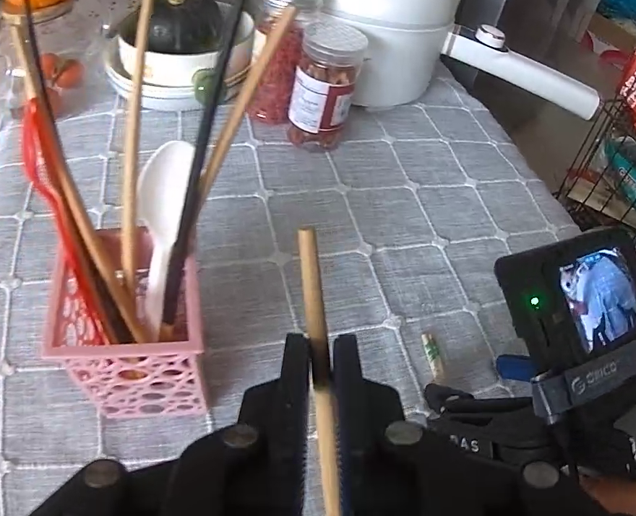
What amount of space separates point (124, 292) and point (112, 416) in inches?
3.48

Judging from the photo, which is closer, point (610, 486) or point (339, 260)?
point (610, 486)

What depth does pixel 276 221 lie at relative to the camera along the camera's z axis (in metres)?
0.367

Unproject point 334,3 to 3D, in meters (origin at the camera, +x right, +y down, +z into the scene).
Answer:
(0.016, -0.244, 0.377)

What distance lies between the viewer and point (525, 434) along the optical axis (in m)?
0.175

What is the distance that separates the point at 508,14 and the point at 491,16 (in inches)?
1.56

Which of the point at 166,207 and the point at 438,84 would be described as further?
the point at 438,84

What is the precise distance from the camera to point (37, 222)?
317 millimetres

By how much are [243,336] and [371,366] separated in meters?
0.091

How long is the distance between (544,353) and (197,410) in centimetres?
19.7

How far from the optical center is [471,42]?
44.2 cm

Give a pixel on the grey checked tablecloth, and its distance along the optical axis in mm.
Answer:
(410,230), 389 mm

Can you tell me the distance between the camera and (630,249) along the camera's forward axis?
18.7cm

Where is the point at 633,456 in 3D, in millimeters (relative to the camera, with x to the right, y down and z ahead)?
(118, 77, 124)

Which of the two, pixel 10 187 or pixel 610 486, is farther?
pixel 10 187

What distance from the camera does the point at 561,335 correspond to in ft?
0.513

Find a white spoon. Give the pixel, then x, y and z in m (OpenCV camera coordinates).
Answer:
[164,214], at (-0.077, -0.021, 0.213)

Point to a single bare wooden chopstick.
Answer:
[321,333]

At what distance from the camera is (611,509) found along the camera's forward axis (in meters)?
0.125

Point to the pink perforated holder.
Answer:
(136, 368)

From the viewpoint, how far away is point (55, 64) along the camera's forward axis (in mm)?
405
